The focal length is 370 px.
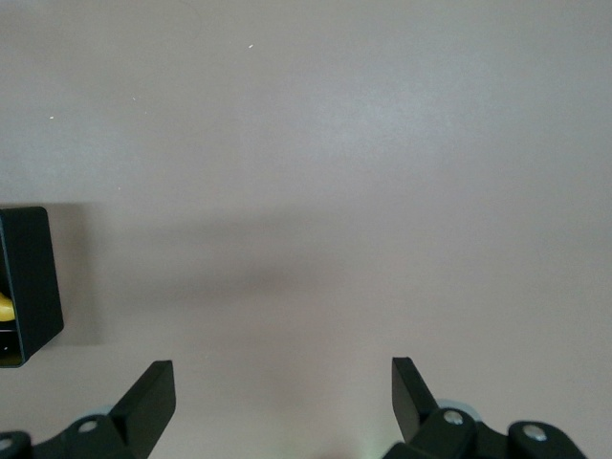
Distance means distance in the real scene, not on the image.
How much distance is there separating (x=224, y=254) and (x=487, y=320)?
1.479ft

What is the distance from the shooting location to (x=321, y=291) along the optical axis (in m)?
0.62

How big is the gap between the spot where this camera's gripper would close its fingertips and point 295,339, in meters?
0.49

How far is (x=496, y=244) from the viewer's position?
59.1 centimetres

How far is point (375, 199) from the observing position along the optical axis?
58.6cm

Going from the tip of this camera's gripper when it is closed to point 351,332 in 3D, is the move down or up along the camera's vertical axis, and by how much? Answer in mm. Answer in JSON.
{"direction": "down", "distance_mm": 112}

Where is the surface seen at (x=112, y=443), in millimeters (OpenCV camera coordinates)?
(-51, 55, 95)

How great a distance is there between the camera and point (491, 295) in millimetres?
606

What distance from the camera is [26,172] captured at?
0.60m

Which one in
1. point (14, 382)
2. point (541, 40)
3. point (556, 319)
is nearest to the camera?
point (541, 40)

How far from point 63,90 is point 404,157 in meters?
0.54

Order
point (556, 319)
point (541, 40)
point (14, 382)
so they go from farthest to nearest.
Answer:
point (14, 382), point (556, 319), point (541, 40)

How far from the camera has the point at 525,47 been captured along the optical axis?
21.23 inches

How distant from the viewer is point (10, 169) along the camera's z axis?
0.60 meters

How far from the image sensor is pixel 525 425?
0.10 meters

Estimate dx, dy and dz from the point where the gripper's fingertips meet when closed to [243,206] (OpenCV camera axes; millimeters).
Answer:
(-94, -100, 432)

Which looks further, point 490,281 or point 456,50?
point 490,281

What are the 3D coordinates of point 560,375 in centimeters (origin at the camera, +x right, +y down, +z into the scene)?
(43.1, 24.6, 62.5)

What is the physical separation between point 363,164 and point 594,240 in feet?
1.27

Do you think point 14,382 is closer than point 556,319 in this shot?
No

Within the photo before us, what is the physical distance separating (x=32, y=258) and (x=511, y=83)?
0.78 m

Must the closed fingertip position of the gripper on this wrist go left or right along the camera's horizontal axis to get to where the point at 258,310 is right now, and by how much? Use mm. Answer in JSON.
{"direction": "left", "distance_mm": 73}

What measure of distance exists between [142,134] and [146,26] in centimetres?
16.0

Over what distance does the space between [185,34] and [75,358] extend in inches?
22.90

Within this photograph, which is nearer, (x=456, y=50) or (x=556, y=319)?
(x=456, y=50)

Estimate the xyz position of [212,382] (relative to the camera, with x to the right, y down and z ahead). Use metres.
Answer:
(-0.170, 0.270, 0.653)

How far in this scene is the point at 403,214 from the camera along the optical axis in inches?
23.18
